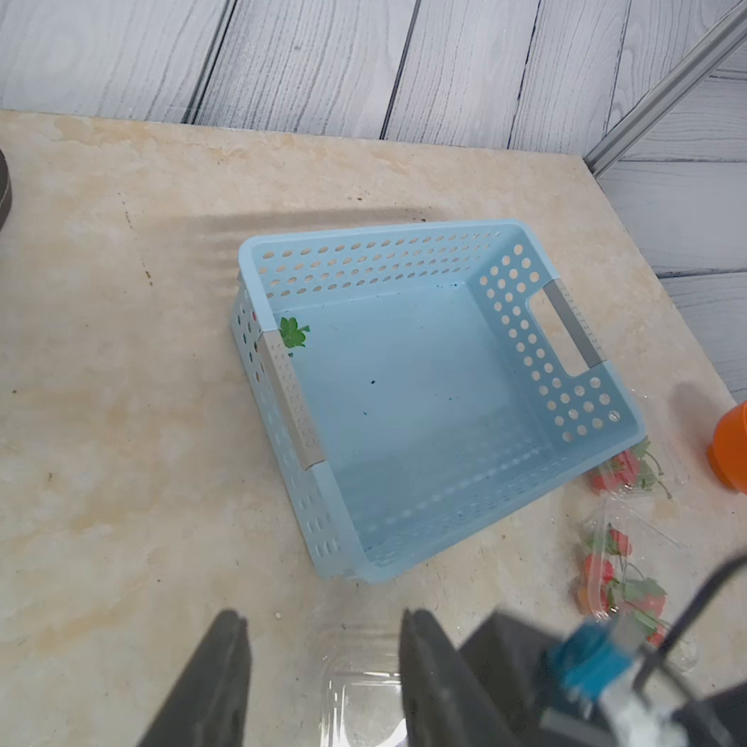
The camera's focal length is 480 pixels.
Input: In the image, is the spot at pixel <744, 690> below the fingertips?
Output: Yes.
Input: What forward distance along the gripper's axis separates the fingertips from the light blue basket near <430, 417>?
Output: About 10.5 in.
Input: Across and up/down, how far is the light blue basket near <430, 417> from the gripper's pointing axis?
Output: 4.1 in right, 5.6 in down.
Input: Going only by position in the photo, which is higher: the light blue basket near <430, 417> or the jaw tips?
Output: The light blue basket near <430, 417>.
